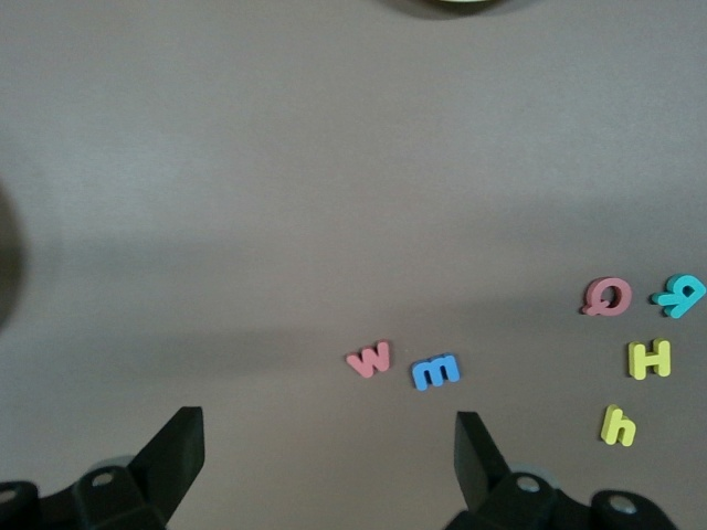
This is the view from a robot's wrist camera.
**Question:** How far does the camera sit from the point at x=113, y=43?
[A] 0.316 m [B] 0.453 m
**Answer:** A

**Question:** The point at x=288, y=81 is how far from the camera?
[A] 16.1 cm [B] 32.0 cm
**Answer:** B

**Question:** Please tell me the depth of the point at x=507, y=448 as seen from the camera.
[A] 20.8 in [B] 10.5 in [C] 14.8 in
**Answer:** C

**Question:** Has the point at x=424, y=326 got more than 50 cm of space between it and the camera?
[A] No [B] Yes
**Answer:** A

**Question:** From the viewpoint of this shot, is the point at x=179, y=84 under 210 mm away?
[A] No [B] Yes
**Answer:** A

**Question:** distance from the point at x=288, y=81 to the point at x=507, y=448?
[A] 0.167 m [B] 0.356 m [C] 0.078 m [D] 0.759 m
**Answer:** B

